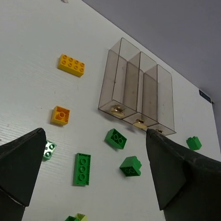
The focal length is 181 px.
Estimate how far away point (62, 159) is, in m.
0.373
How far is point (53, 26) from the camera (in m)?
0.471
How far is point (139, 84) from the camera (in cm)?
60.8
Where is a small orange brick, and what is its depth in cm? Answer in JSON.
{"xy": [60, 115], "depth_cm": 39.0}
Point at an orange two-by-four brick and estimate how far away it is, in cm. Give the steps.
Position in the image: (71, 65)
Edge pixels: (58, 60), (84, 71)
Span in the image = √((84 - 58)² + (71 - 60)²) = 28 px
True span ≈ 6.6 cm
Depth = focal length · true span / span in the image = 181 · 6.6 / 28 = 42.7 cm
